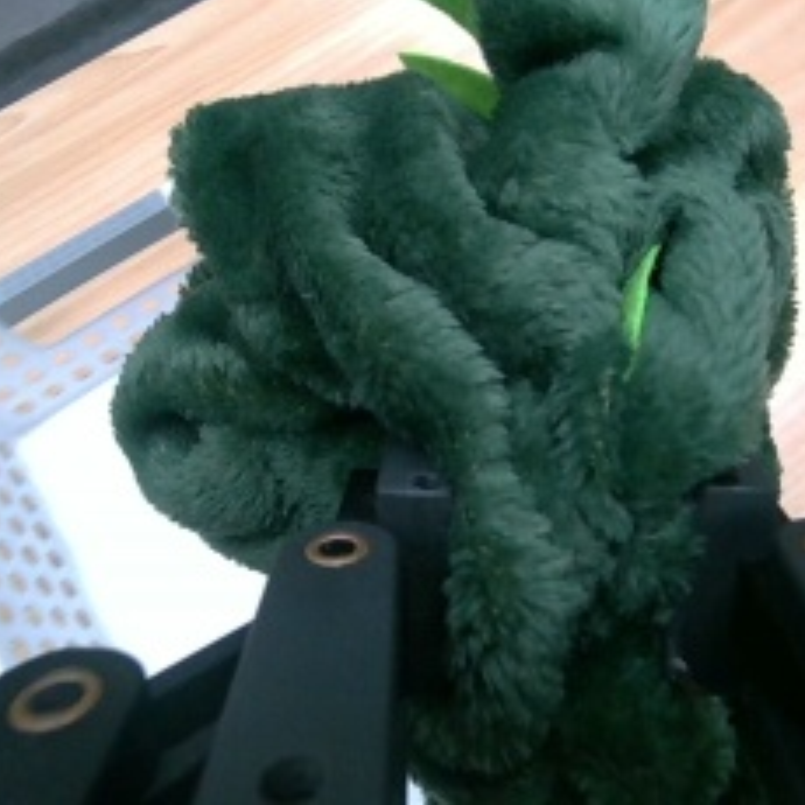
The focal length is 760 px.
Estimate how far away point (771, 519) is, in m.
0.078
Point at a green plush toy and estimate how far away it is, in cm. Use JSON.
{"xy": [491, 288], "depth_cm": 7.4}
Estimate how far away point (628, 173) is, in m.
0.075
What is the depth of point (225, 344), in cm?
9.6
